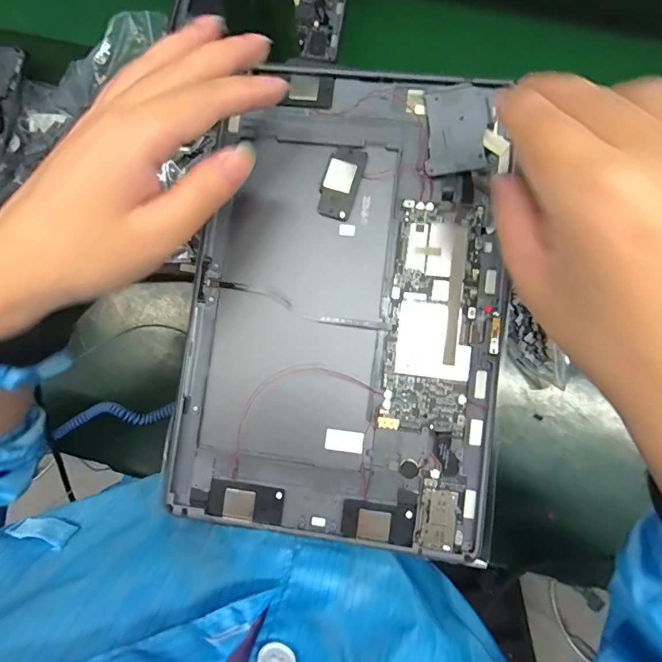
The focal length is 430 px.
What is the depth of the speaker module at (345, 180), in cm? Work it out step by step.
Edges: (352, 148), (329, 218)
Physical size ≈ 4.1 cm
Size in pixels = √((352 - 329)² + (218 - 148)²) = 74 px
Distance = focal length · physical size / size in pixels = 430 · 4.1 / 74 = 23.8 cm
